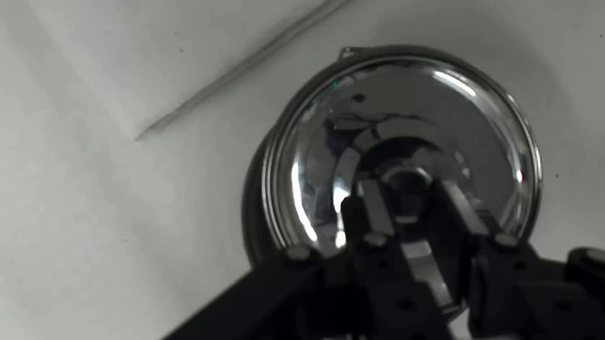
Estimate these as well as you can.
Please compare the surface at column 386, row 283 and the surface at column 178, row 14 and say which is nearer to the camera. Answer in a sentence. I'd say the surface at column 386, row 283.
Range to the surface at column 279, row 180? Tell me briefly. Roughly 18.5 centimetres from the viewpoint.
The surface at column 80, row 59 — depth? Tell me briefly. Maybe 22.3 centimetres.
